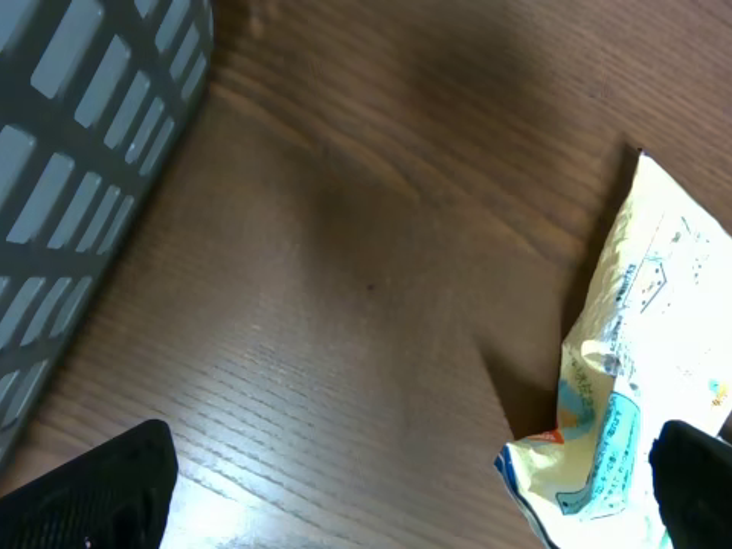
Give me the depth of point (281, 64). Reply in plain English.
In camera coordinates, point (281, 64) has a depth of 271 mm.
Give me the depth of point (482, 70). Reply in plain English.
In camera coordinates, point (482, 70) has a depth of 281 mm.
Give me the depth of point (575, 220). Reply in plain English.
In camera coordinates, point (575, 220) has a depth of 281 mm.
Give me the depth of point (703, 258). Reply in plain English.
In camera coordinates, point (703, 258) has a depth of 233 mm.
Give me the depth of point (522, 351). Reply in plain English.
In camera coordinates, point (522, 351) has a depth of 273 mm.
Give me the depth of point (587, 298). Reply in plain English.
In camera coordinates, point (587, 298) has a depth of 252 mm.
